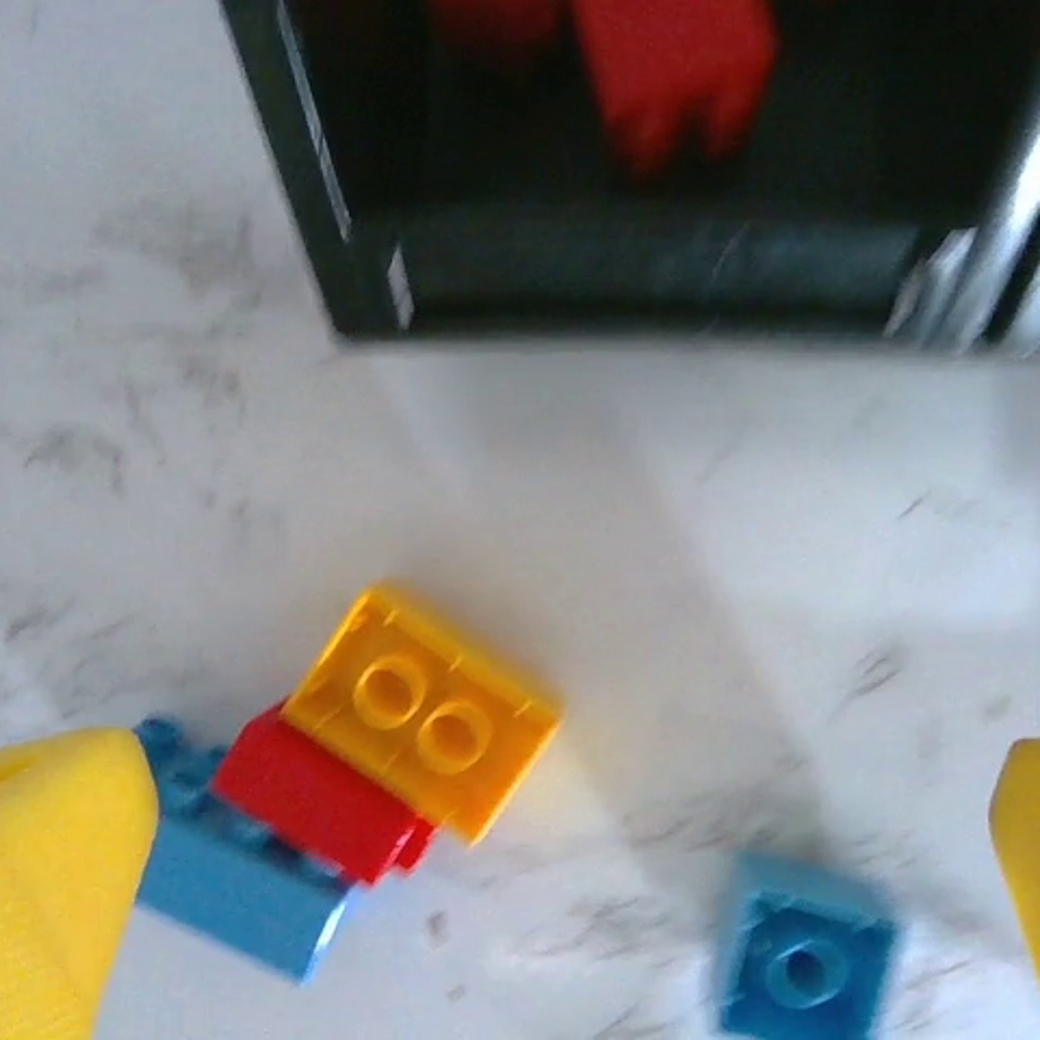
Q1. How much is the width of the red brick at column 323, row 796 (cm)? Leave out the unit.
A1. 1.9

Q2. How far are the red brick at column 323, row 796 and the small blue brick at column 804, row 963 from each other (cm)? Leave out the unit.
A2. 10.2

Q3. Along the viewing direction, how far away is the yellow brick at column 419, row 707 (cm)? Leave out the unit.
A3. 17.3

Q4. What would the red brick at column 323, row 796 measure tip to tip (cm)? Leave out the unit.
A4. 4.0

